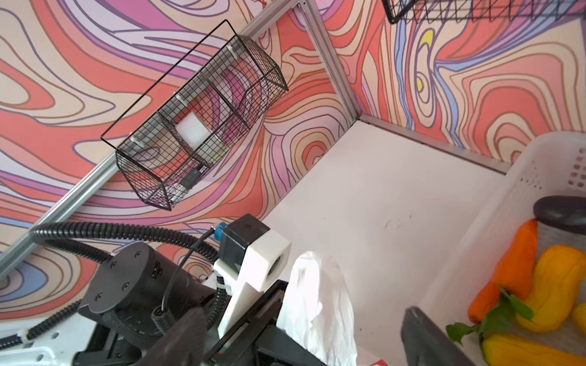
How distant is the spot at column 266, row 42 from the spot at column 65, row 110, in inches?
Around 17.6 inches
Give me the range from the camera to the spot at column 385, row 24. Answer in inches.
Around 20.1 inches
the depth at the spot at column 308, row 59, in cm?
Around 70.7 centimeters
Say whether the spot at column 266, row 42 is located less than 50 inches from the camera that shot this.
Yes
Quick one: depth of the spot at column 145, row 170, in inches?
Around 23.6 inches
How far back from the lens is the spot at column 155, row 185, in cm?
Around 61.2 centimeters
